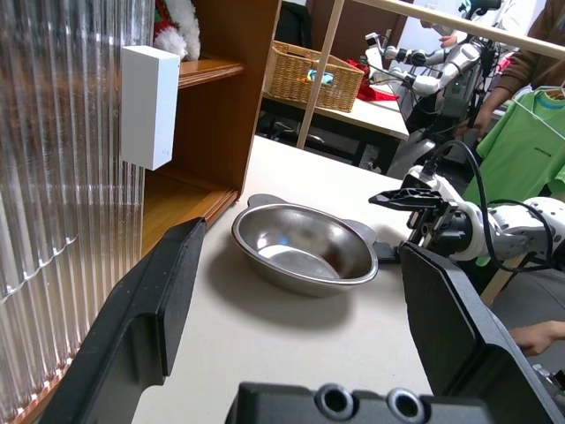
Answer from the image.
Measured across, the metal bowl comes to 14.1 cm.
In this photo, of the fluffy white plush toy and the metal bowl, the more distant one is the metal bowl.
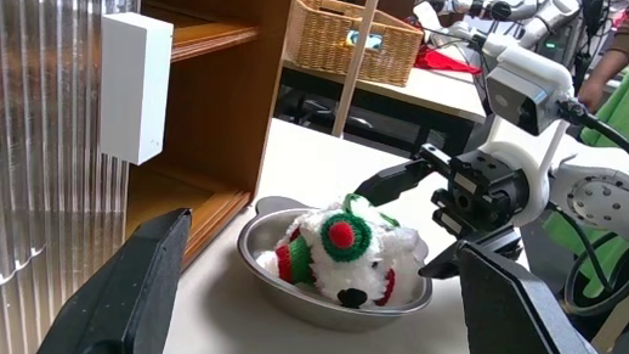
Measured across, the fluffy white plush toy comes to 7.1 cm.
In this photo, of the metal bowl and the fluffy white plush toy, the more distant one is the metal bowl.
